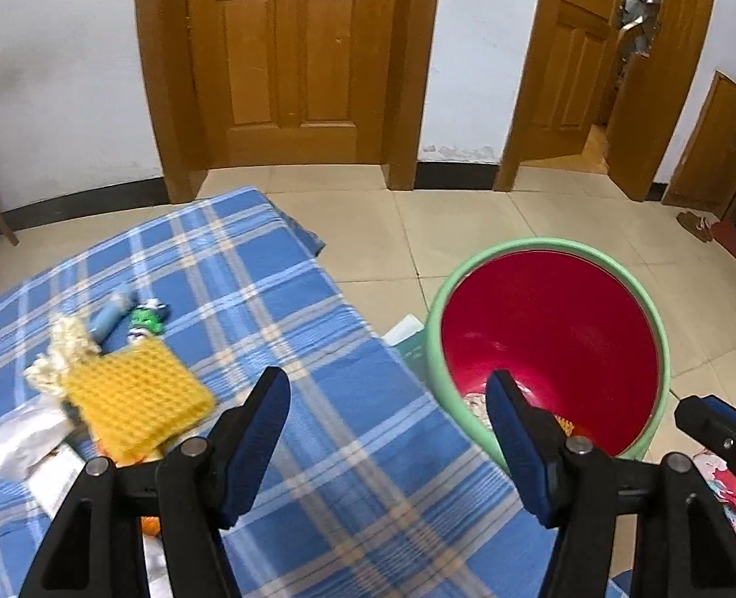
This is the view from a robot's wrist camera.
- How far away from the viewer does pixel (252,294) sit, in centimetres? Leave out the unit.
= 28.0
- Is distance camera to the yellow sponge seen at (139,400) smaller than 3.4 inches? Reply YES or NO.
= NO
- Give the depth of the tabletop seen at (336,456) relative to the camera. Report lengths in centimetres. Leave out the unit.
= 19.9
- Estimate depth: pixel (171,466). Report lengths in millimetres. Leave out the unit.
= 68
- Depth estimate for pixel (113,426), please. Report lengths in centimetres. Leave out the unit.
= 16.2
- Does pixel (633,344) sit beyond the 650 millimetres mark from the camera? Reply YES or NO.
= NO
